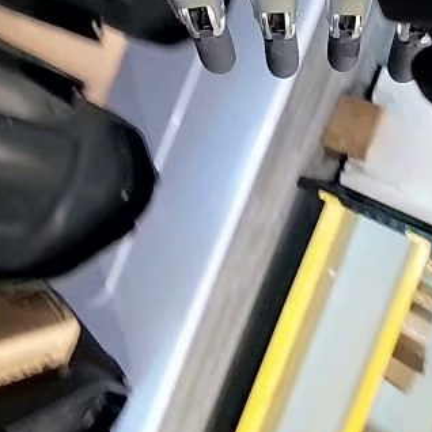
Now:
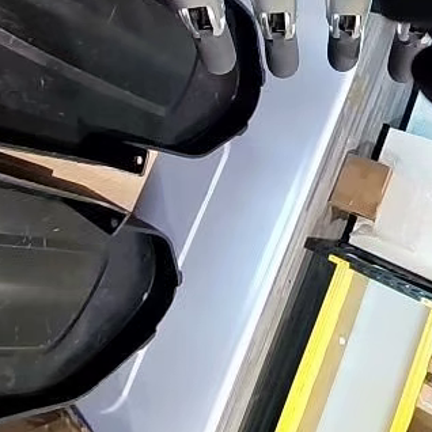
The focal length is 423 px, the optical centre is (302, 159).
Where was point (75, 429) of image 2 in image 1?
[55, 308]
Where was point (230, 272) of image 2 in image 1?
[207, 175]
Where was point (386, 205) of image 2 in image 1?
[376, 145]
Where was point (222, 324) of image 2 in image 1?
[199, 223]
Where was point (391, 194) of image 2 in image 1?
[382, 135]
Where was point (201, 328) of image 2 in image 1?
[180, 227]
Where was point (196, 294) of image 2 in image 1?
[174, 195]
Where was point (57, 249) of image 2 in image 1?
[26, 130]
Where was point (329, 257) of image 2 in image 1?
[320, 195]
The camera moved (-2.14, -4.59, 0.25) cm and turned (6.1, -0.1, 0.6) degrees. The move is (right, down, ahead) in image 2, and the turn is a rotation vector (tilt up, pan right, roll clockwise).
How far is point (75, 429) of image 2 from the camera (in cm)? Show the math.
In image 1: (55, 308)
Lens distortion: small
With the camera's turn undone = (55, 308) rotated by (-6.1, 0.1, -0.6) degrees = (47, 363)
Parallax in y = 363 - 429 = -66 px
Pixels from centre = 363 - 159 = 204 px
Depth = (focal length * move down - pixels from centre * move ahead) / parallax = (423 * (-4.59) - 204 * 0.25) / (-66) = (-1941.57 - 51) / (-66) = -1992.57 / (-66) = 30.2 cm
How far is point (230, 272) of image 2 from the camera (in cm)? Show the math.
In image 1: (207, 175)
Lens distortion: small
With the camera's turn undone = (207, 175) rotated by (-6.1, 0.1, -0.6) degrees = (207, 221)
Parallax in y = 221 - 272 = -51 px
Pixels from centre = 221 - 159 = 62 px
Depth = (focal length * move down - pixels from centre * move ahead) / parallax = (423 * (-4.59) - 62 * 0.25) / (-51) = (-1941.57 - 15.5) / (-51) = -1957.07 / (-51) = 38.4 cm
